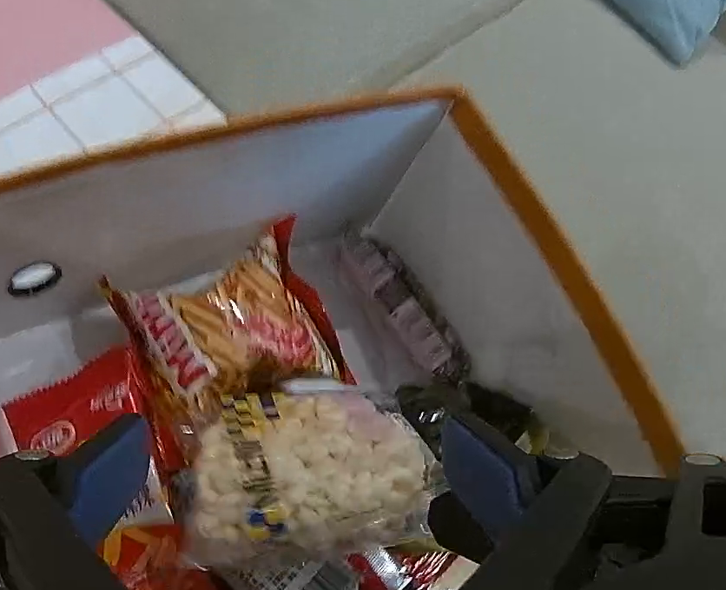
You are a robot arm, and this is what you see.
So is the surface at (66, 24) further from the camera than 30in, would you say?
no
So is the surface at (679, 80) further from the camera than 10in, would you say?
yes
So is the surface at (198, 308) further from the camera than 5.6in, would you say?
yes
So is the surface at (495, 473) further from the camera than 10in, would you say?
no
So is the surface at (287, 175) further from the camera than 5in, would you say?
yes
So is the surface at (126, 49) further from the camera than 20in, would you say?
no
